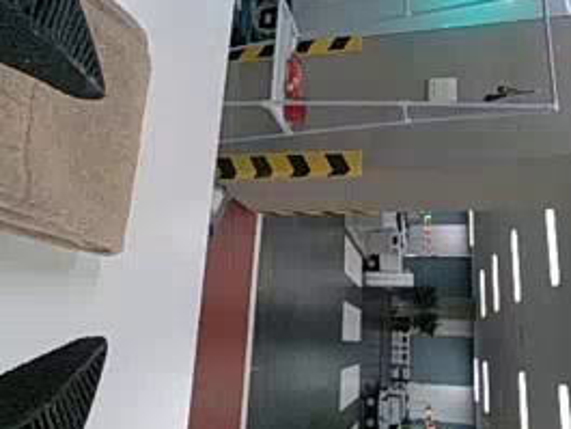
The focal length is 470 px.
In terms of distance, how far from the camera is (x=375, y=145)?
214.4cm

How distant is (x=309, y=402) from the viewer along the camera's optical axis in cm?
461.3

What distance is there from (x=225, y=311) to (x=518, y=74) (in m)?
1.947

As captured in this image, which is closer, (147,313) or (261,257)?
(147,313)

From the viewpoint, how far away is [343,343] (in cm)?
655.8

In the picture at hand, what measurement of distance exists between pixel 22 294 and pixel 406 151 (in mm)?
1956

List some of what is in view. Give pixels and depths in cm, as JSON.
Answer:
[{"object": "towel", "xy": [70, 158], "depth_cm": 29.8}]

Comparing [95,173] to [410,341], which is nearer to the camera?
[95,173]

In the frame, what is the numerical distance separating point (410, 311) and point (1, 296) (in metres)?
14.836

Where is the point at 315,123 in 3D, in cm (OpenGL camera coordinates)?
(14.2, 42.4, -219.5)

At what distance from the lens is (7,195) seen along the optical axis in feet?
0.832

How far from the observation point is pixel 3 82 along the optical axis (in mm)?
254

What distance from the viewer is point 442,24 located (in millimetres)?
2250

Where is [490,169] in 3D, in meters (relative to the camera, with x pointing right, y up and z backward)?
(0.909, 0.200, -2.059)

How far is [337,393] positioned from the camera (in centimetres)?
601.8

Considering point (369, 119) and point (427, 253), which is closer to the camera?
point (369, 119)

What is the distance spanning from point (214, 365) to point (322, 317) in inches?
110.22

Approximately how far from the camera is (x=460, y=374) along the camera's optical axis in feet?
44.567
